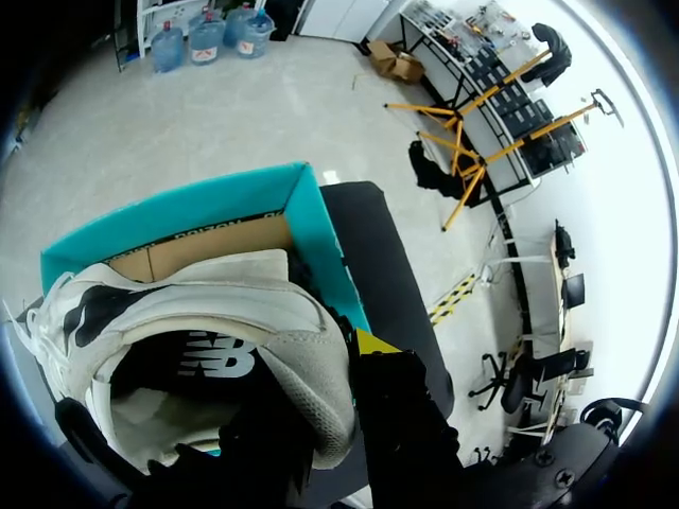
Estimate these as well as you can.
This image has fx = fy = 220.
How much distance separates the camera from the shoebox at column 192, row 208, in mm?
Estimated at 229 millimeters.
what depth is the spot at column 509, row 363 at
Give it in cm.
I'd say 186.5 centimeters.
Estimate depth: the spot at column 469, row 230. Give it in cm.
187.3 centimeters or so.
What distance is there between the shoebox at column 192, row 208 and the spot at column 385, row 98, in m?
It comes to 2.194 meters.
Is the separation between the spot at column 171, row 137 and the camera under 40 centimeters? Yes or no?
No.
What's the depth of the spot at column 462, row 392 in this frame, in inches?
The spot at column 462, row 392 sits about 58.3 inches away.
